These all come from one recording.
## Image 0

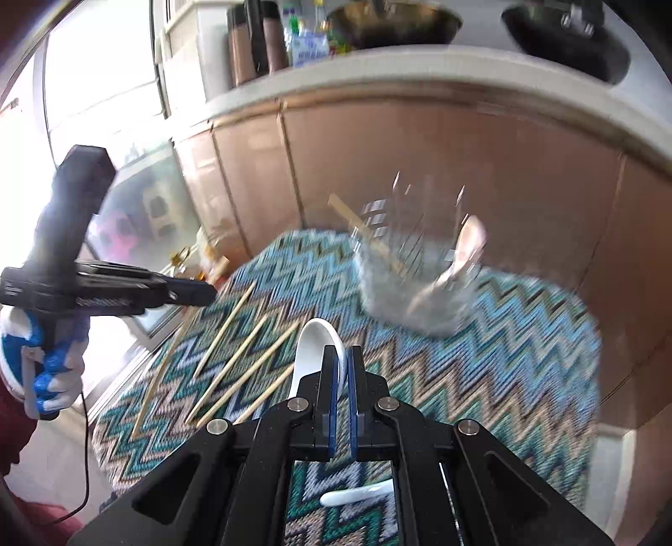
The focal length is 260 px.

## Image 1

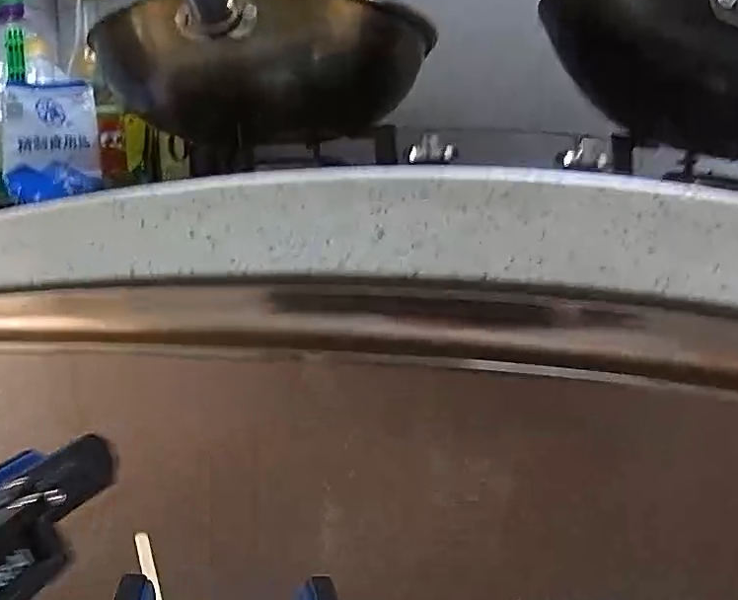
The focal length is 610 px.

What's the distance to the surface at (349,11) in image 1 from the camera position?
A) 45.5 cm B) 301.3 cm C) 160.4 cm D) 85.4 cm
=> A) 45.5 cm
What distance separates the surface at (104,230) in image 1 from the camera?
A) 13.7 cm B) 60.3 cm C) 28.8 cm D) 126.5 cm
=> C) 28.8 cm
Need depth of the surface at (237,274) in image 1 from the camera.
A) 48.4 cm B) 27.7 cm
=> B) 27.7 cm
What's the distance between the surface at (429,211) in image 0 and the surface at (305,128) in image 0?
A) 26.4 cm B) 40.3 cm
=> A) 26.4 cm
